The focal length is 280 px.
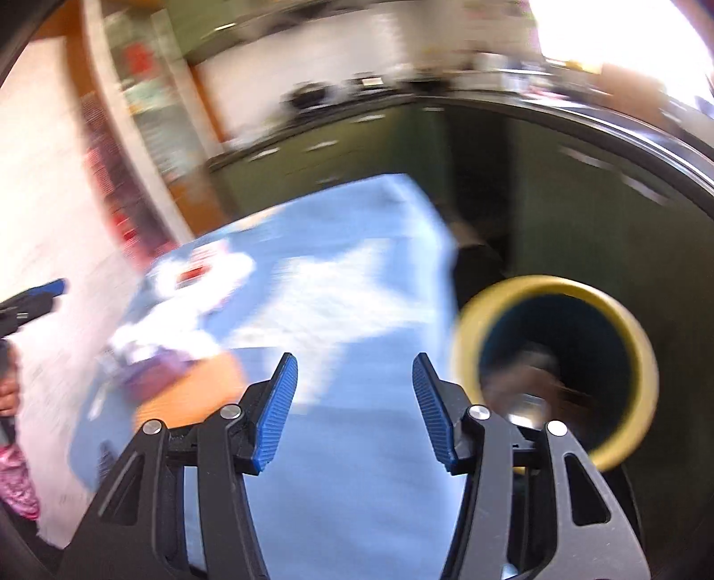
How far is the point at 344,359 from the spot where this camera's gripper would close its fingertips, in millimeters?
108

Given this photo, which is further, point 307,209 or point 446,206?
point 446,206

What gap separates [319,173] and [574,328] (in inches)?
60.73

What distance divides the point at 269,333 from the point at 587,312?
1.240 feet

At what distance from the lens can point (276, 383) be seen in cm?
9.1

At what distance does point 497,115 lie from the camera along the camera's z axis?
0.666 m

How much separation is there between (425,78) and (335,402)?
1.807 metres

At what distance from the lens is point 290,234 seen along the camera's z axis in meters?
0.441

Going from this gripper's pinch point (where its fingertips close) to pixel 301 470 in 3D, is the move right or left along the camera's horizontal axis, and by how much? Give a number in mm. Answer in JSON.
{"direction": "left", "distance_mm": 39}

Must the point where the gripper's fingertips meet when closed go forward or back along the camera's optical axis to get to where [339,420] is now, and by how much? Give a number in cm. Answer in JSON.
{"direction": "forward", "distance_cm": 6.4}

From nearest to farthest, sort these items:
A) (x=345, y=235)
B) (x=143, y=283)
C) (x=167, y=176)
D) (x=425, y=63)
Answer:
(x=345, y=235) < (x=143, y=283) < (x=167, y=176) < (x=425, y=63)

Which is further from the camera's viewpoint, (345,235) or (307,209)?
(307,209)

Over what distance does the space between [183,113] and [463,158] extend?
1.579 meters

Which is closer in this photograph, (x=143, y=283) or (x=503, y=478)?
(x=503, y=478)

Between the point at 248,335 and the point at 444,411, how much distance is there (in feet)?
0.860

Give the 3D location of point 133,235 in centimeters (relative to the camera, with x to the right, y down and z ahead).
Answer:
(-104.4, -27.1, 96.7)

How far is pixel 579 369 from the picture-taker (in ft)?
0.863

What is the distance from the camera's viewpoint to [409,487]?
0.142m

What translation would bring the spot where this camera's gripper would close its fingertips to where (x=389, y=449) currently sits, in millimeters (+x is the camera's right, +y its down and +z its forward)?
(23, 71, 36)

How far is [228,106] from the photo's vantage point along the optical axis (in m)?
1.537

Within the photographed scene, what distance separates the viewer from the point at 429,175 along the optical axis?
159.2 cm

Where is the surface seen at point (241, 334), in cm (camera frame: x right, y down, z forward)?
(-13.0, 4.8, 29.8)

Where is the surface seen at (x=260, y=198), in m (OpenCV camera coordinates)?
(-0.582, -0.586, 1.570)

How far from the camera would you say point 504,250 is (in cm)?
104.6

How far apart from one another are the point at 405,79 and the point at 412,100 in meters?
0.288

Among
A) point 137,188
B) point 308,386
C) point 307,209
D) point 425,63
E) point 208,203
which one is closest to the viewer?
point 308,386

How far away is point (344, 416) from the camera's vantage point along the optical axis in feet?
0.639
